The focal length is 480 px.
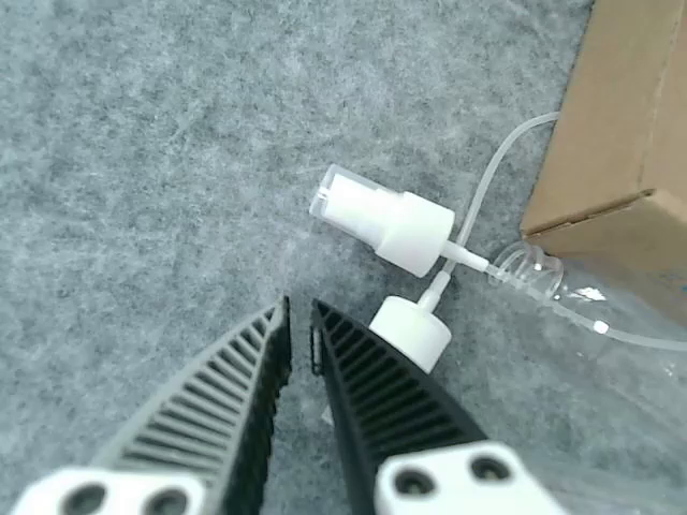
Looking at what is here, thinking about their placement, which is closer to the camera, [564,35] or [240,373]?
[240,373]

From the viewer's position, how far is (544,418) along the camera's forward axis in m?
0.164

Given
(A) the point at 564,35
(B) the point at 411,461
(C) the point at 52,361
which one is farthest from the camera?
(A) the point at 564,35

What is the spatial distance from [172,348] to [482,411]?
101 mm

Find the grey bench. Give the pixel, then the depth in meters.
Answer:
(130, 161), 0.148 meters

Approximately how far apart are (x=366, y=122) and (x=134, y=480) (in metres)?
0.128

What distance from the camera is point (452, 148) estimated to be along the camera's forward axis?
170 millimetres

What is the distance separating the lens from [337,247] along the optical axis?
0.155m

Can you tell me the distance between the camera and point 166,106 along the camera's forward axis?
6.02 inches

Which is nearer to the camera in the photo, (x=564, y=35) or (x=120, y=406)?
(x=120, y=406)

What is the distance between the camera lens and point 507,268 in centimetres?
16.9

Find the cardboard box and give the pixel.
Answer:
(628, 119)

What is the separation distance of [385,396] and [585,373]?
97mm

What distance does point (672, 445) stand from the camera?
17.0 cm

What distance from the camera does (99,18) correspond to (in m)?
0.154

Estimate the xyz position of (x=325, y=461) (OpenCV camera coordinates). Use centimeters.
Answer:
(-0.5, 6.0, 14.9)

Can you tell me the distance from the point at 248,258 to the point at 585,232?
10.4 cm

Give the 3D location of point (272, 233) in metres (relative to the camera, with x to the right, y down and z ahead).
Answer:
(-0.022, -0.010, 0.152)

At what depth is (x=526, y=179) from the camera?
6.93 inches
